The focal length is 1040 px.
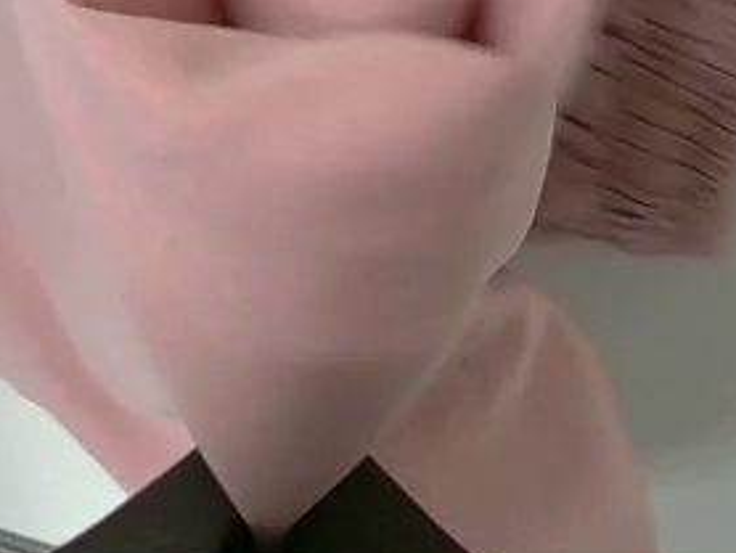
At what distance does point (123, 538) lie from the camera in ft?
0.278

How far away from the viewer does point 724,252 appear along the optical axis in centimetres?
27.5

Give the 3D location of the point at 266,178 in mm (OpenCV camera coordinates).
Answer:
(-10, -10, 105)

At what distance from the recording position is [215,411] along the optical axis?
106 mm

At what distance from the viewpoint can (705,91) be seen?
240 millimetres

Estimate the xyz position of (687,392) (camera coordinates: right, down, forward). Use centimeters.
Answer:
(9.0, 3.3, 29.5)

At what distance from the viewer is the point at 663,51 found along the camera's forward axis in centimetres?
23.9

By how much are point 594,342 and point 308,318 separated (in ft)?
0.685

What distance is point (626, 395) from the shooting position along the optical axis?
11.92 inches

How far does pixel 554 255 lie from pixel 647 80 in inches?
2.71

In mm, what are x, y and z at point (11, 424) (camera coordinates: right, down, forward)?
(-152, 63, 437)

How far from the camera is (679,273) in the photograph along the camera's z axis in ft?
0.927

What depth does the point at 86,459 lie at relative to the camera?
423 mm

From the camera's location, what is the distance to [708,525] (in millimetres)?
308
